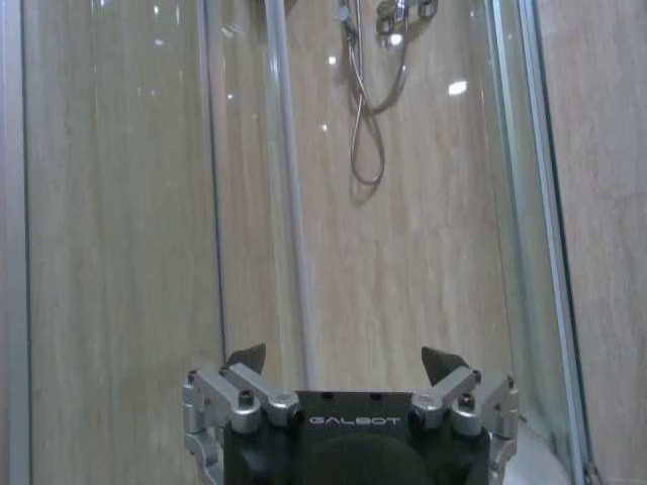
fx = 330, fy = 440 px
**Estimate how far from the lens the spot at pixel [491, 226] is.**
about 98 centimetres

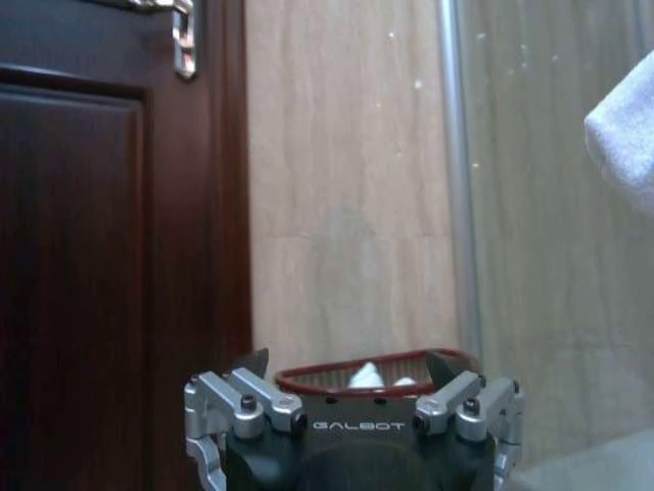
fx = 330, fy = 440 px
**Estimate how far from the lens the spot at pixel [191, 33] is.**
about 67 centimetres

